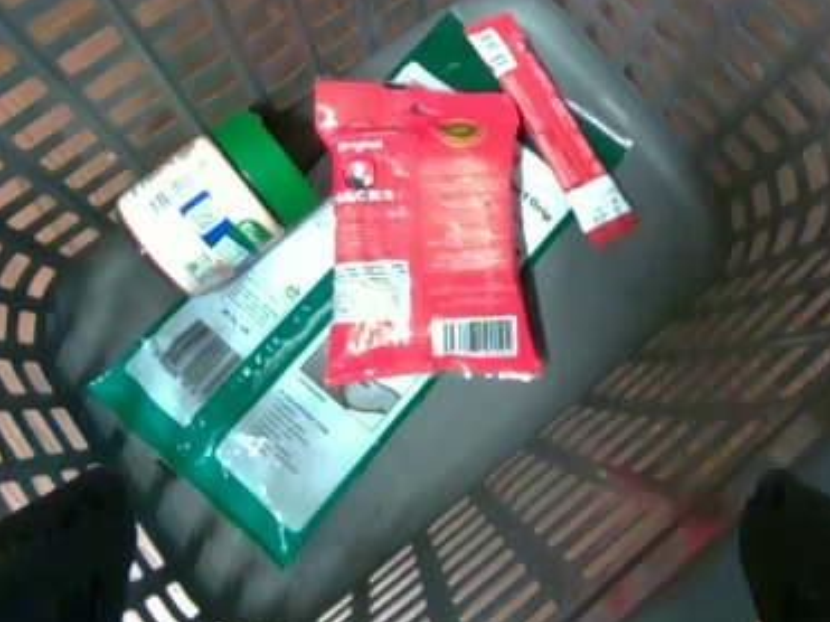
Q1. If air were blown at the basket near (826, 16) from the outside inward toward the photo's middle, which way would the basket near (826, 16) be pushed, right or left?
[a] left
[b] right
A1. a

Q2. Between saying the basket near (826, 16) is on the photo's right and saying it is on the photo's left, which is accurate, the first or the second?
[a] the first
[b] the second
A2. a

